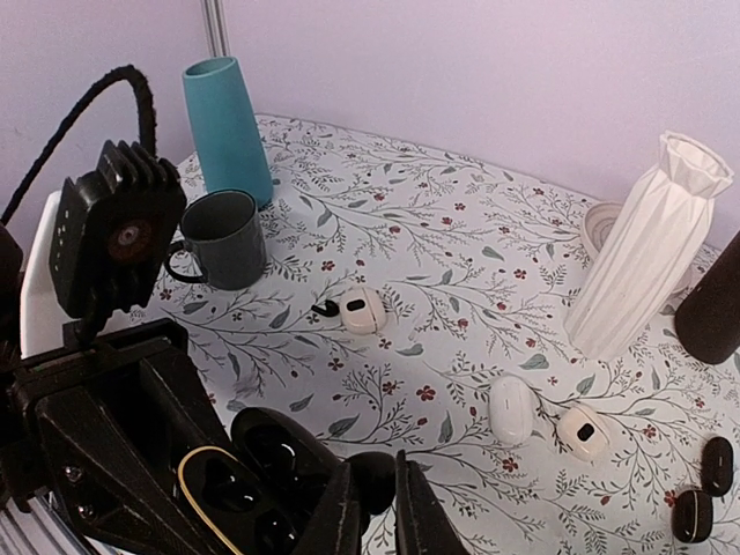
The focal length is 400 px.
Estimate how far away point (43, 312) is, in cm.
10.8
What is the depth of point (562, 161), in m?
0.569
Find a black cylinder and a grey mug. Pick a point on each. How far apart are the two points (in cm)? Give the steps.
Black cylinder: at (708, 317), depth ≈ 33.5 cm
Grey mug: at (224, 265), depth ≈ 41.2 cm
Offset in the image plane ≈ 54.7 cm
Depth offset = 41.2 - 33.5 = 7.7 cm
Distance = sqrt(offset in the image plane^2 + depth offset^2) = sqrt(54.7^2 + 7.7^2) = 55.2 cm
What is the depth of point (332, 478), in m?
0.082
